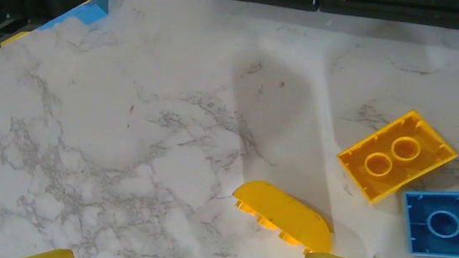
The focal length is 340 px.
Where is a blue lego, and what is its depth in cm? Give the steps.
Pixel: (431, 213)
Endpoints: (431, 192), (431, 255)
Apparent size = 255 − 192 = 63 px
Actual size ≈ 3.1 cm
Depth = focal length × actual size / apparent size = 340 × 3.1 / 63 = 16.7 cm
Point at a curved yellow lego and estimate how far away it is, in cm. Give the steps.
Pixel: (278, 211)
Endpoints: (241, 186), (330, 248)
Apparent size = √((330 − 241)² + (248 − 186)²) = 108 px
Actual size ≈ 5.9 cm
Depth = focal length × actual size / apparent size = 340 × 5.9 / 108 = 18.6 cm
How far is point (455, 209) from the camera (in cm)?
16.5
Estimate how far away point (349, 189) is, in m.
0.206
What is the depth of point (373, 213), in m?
0.196
